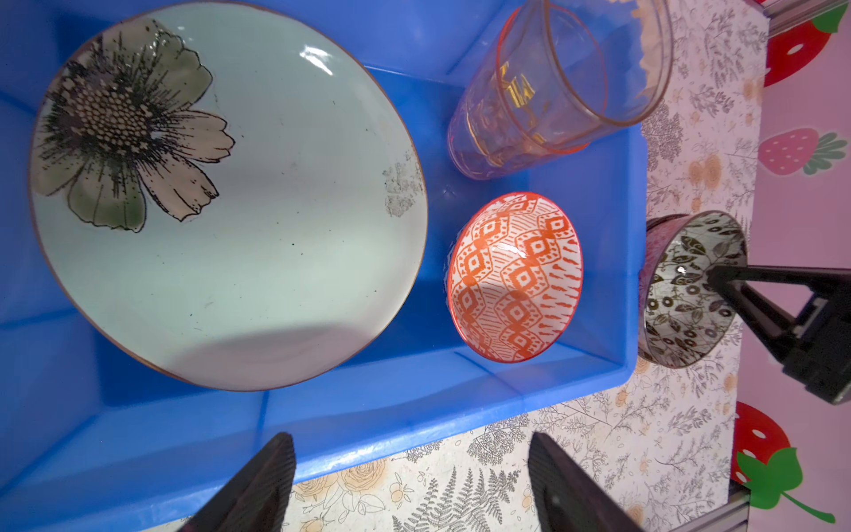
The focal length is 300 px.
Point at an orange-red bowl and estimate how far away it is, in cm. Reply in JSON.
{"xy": [513, 276], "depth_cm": 26.9}
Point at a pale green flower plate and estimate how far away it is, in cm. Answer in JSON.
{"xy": [231, 197], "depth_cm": 17.7}
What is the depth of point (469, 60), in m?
0.225
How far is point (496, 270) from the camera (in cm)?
26.7
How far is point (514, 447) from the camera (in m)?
0.312
